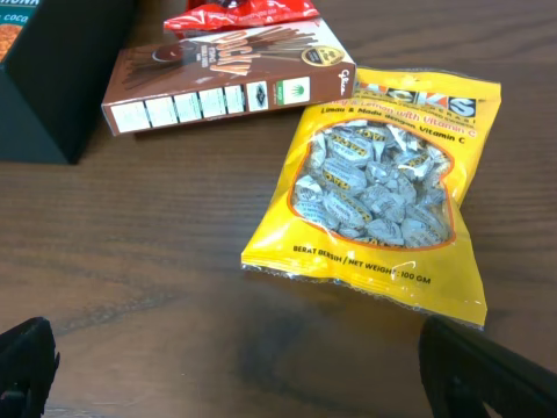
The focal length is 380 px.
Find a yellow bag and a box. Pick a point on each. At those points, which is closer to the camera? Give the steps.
Yellow bag: at (362, 226), depth ≈ 17.9 cm
Box: at (228, 74), depth ≈ 21.7 cm
Comparison: 17.9 < 21.7
Closer to the camera: yellow bag
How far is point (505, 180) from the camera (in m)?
0.217
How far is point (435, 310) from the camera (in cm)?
16.6
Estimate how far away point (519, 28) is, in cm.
28.5
